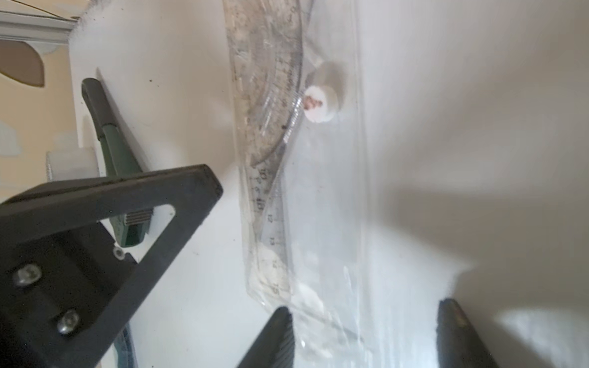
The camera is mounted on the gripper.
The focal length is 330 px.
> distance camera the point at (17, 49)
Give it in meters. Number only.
0.612
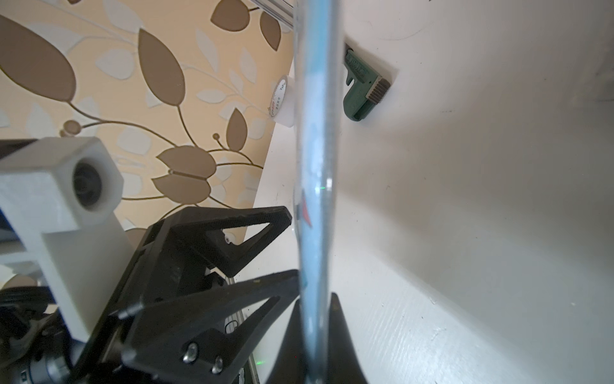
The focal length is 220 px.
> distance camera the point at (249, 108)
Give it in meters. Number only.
0.621
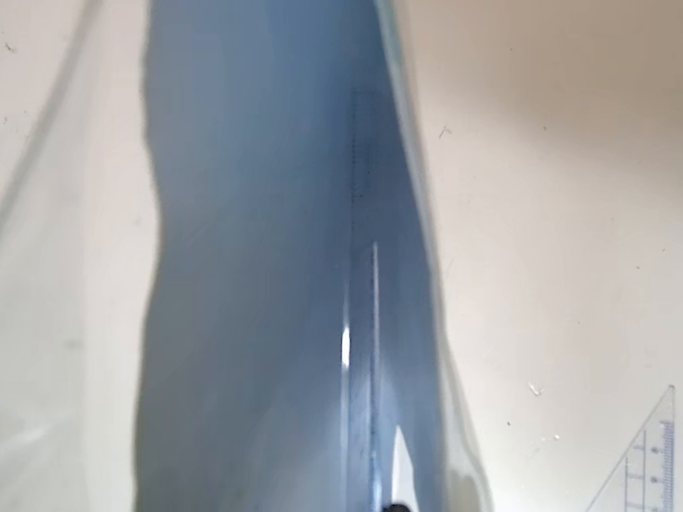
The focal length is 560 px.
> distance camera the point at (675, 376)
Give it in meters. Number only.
0.203
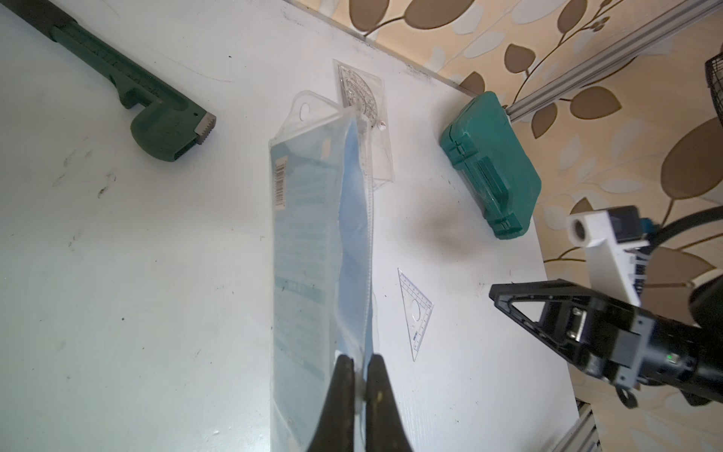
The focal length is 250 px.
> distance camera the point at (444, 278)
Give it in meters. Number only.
0.411
